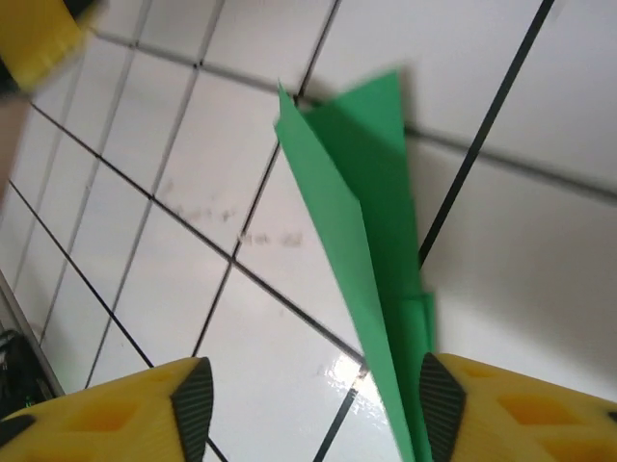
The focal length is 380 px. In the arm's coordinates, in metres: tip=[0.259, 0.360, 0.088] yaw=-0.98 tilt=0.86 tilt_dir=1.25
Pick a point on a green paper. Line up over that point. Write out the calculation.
Green paper: pixel (343, 148)
Going straight down, the gripper lands at: (424, 346)
Gap right in the picture ≈ -0.032 m
Gap up in the picture ≈ 0.092 m
Picture right, in the arm's axes = (cos(yaw), sin(yaw)) = (cos(-0.98), sin(-0.98)) = (0.557, -0.830)
Picture up, in the arm's axes = (-sin(yaw), cos(yaw)) = (0.830, 0.557)
Move = gap right * picture right + gap up * picture up = -0.032 * (0.557, -0.830) + 0.092 * (0.830, 0.557) = (0.059, 0.078) m
Goal = tip + move = (0.259, 0.360) + (0.059, 0.078) = (0.318, 0.438) m
Distance to move = sqrt(0.059^2 + 0.078^2) = 0.098 m
Lined up before moving (within 0.02 m)? 0.098 >= 0.02, so no
